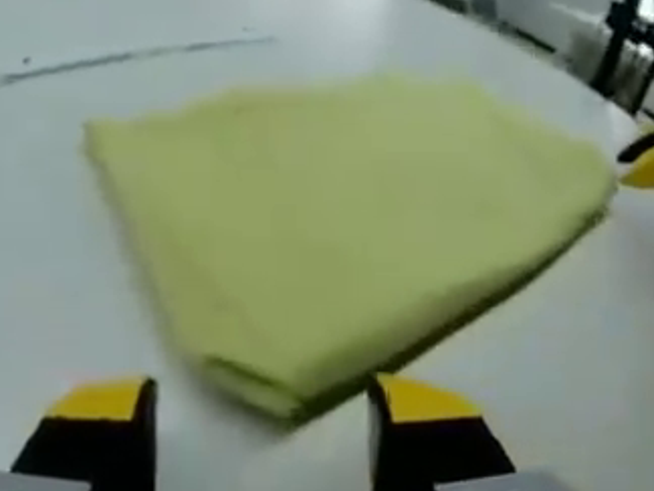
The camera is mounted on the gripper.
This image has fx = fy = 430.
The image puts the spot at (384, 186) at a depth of 0.239 m.
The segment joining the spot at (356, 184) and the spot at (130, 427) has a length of 0.179 m.
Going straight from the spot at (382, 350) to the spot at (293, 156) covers 0.126 m.
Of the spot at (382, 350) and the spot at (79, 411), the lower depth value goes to the spot at (79, 411).
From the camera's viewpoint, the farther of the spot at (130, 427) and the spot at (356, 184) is the spot at (356, 184).
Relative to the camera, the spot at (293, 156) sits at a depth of 0.240 m.
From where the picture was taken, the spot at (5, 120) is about 0.222 m away.
